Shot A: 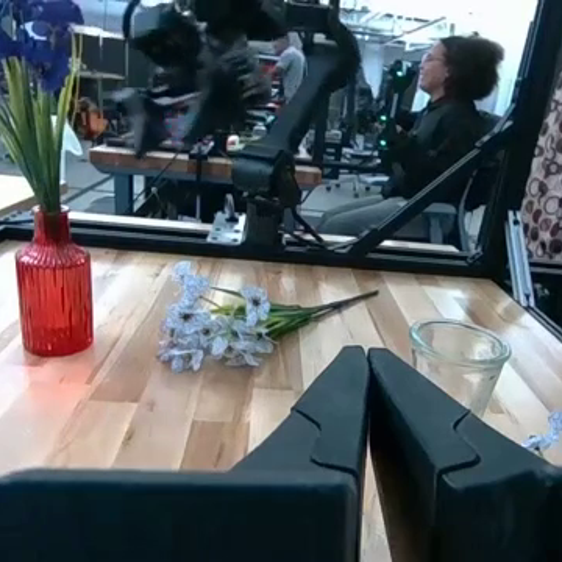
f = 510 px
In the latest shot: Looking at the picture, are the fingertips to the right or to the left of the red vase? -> Right.
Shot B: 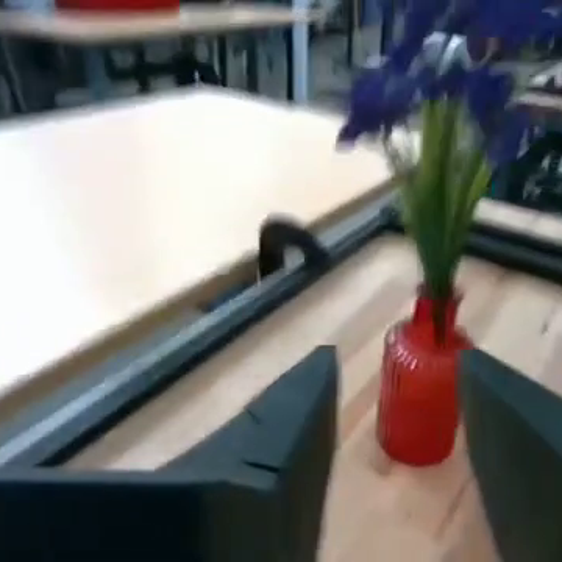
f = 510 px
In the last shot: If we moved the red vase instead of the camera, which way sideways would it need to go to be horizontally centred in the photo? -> Left.
